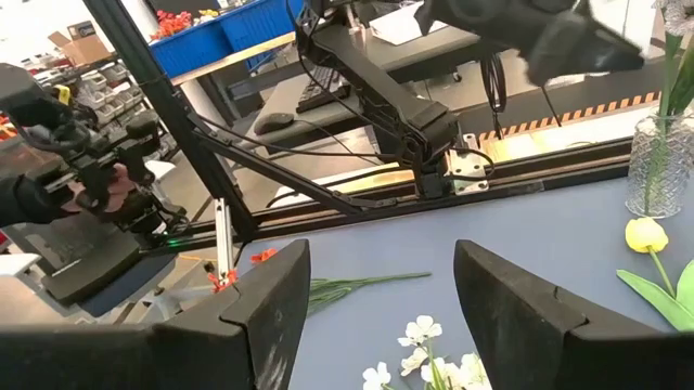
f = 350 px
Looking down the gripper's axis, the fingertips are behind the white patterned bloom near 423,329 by 18.9 centimeters.
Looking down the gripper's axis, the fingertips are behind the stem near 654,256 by 23.5 centimeters.
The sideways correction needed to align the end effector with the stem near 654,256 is 31.8 centimeters to the right.
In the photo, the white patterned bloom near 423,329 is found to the right of the gripper.
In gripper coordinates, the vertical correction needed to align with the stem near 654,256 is 13.6 centimeters down.
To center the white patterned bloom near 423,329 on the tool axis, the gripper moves 6.2 centimeters to the right and 19.5 centimeters down.
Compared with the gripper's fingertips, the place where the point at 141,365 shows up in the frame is lower.
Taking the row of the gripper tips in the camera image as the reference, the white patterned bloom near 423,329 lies below it.
